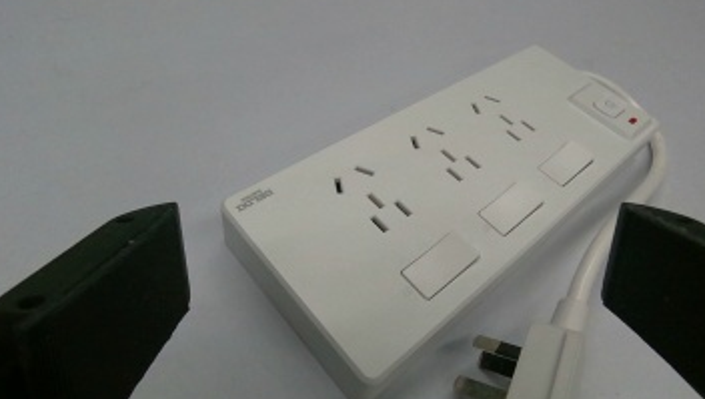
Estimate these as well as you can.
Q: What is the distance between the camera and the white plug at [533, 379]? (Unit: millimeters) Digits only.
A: 125
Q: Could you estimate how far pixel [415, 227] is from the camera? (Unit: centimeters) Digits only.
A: 16.5
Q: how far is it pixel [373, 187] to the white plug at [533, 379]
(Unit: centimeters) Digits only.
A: 8.9
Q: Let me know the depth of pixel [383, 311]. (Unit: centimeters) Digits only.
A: 14.2
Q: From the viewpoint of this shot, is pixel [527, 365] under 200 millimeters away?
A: Yes
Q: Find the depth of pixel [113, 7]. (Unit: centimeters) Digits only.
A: 27.2
